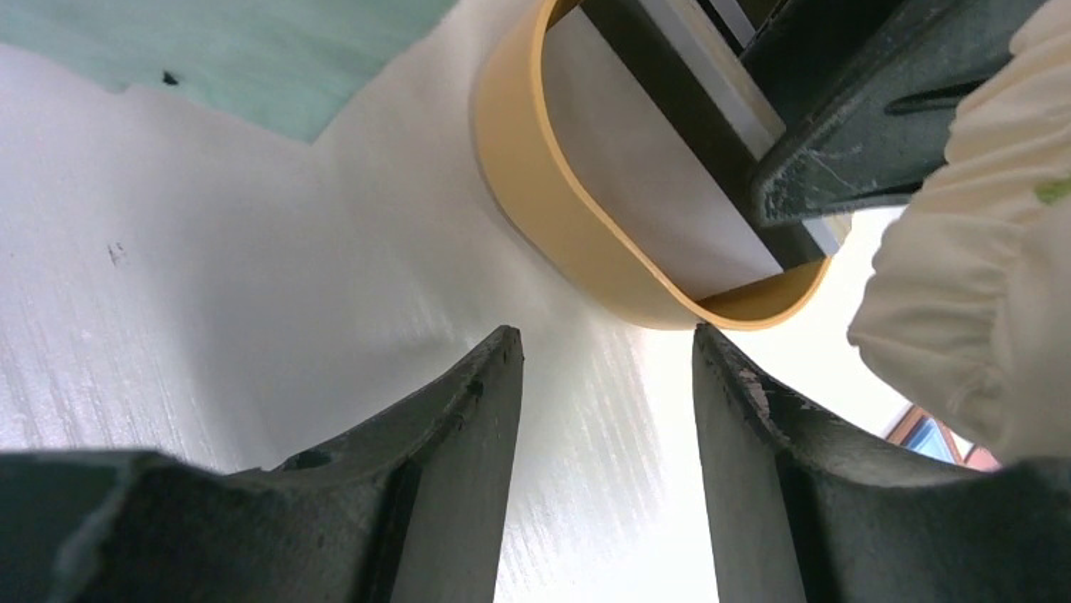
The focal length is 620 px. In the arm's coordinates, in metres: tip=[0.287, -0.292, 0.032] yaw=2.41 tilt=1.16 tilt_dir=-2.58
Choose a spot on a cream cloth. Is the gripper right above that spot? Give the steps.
Cream cloth: at (1026, 275)
Going straight down, the gripper lands at: (605, 339)
Error right in the image ≈ 0.006 m
Error up in the image ≈ 0.003 m
Image right, in the arm's axes = (cos(yaw), sin(yaw)) = (cos(2.41), sin(2.41)) = (-0.744, 0.668)
Image up, in the arm's axes = (-sin(yaw), cos(yaw)) = (-0.668, -0.744)
Move = error right · image right + error up · image up = 0.006 · (-0.744, 0.668) + 0.003 · (-0.668, -0.744) = (-0.006, 0.002) m
Goal = tip + move = (0.287, -0.292) + (-0.006, 0.002) = (0.281, -0.290) m
Length of the move = √((-0.006)² + 0.002²) = 0.006 m
Lined up (within 0.02 m)? 0.006 < 0.02, so yes
